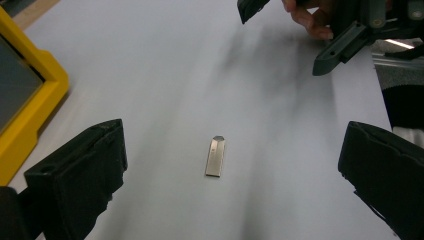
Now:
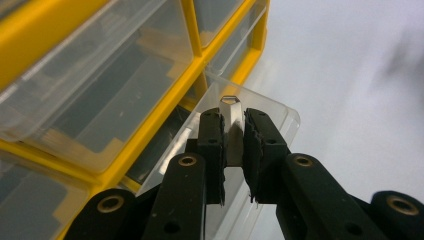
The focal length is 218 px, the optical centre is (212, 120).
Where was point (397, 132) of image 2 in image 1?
[241, 135]
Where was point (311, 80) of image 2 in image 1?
[137, 99]
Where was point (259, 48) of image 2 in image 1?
[53, 78]
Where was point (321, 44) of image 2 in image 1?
[151, 54]
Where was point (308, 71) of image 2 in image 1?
[134, 89]
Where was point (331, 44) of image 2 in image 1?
[163, 51]
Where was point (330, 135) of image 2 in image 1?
[158, 166]
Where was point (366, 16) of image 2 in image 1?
[200, 15]
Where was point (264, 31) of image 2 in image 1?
[41, 54]
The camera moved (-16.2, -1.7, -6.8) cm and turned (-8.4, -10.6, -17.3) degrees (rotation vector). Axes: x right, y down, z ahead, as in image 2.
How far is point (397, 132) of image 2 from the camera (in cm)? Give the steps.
Same point in image 1: (241, 135)
Lens distortion: small
With the camera's turn undone = (241, 135) rotated by (8.4, 10.6, 17.3) degrees = (282, 118)
Disparity in x = 282 - 397 = -115 px
Pixels from centre = 282 - 212 = 70 px
Depth = (focal length · move right - pixels from centre · move ahead) / disparity = (218 · (-16.2) - 70 · (-6.8)) / (-115) = (-3531.6 - (-476)) / (-115) = -3055.6 / (-115) = 26.6 cm
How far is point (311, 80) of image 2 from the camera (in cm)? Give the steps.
Same point in image 1: (137, 99)
Lens distortion: small
With the camera's turn undone = (137, 99) rotated by (8.4, 10.6, 17.3) degrees = (192, 53)
Disparity in x = 192 - 311 = -119 px
Pixels from centre = 192 - 212 = -20 px
Depth = (focal length · move right - pixels from centre · move ahead) / disparity = (218 · (-16.2) - (-20) · (-6.8)) / (-119) = (-3531.6 - 136) / (-119) = -3667.6 / (-119) = 30.8 cm
